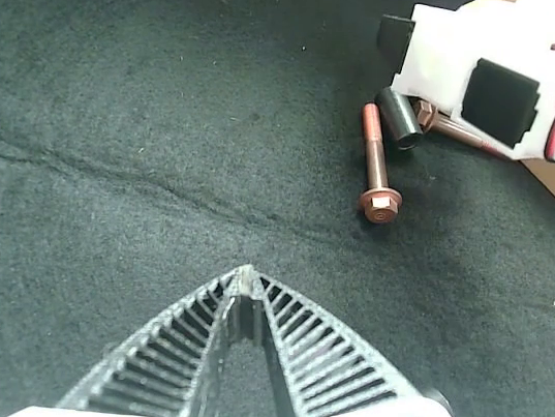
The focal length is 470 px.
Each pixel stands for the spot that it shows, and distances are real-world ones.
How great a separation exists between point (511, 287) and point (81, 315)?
0.649 feet

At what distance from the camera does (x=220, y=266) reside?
7.70 inches

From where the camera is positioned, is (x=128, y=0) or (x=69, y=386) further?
(x=128, y=0)

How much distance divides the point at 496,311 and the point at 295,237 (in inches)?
4.12

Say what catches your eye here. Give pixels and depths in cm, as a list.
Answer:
- black tabletop (124, 120): 21.8 cm

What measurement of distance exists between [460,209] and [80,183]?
7.37 inches

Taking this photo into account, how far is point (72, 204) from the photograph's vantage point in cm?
19.1

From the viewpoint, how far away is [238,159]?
22.5cm

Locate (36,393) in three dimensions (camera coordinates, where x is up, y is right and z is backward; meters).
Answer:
(-0.061, -0.079, -0.157)

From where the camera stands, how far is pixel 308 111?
0.831 feet

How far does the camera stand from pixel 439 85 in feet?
0.61

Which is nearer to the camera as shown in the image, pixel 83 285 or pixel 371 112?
pixel 83 285

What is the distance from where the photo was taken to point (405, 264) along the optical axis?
0.22 meters

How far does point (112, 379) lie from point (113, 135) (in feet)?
0.49

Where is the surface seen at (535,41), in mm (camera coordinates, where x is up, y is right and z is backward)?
(58, 90, -161)

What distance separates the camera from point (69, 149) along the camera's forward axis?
0.20m

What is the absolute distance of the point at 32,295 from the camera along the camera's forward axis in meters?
0.17
